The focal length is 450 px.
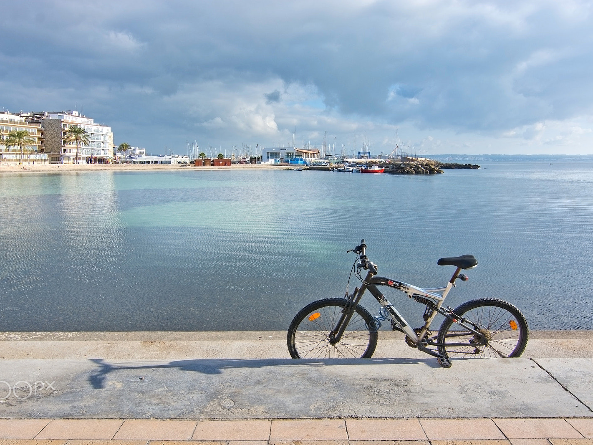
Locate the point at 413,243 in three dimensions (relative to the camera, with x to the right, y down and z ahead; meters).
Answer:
(4.91, 0.87, 19.14)

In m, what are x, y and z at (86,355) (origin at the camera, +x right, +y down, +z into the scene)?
(-2.86, 1.80, 6.07)

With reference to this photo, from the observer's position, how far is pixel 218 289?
11.4 meters

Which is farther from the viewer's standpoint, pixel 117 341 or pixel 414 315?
pixel 414 315

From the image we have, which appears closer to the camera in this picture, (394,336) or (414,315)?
(394,336)

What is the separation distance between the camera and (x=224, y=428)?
3.69 metres

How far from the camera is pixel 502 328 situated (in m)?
5.81

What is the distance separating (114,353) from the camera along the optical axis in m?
6.20

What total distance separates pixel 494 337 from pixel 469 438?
2537mm

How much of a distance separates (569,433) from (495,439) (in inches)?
25.1

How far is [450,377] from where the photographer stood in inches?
184

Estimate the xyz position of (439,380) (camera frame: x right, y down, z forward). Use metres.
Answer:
(1.44, 1.60, 4.60)

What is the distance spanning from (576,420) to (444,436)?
4.14 feet

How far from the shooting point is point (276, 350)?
644cm

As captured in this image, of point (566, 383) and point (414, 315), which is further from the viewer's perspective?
point (414, 315)

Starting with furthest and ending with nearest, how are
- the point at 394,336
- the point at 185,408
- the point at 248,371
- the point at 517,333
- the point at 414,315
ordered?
the point at 414,315
the point at 394,336
the point at 517,333
the point at 248,371
the point at 185,408

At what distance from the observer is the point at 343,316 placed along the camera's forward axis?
5488 mm

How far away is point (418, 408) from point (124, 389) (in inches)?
110

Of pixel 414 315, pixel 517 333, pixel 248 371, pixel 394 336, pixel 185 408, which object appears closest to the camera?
pixel 185 408

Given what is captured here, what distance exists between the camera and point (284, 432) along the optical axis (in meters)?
3.65

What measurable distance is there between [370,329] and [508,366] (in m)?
1.51

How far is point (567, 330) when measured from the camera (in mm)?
7979

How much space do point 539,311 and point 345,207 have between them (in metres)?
26.8
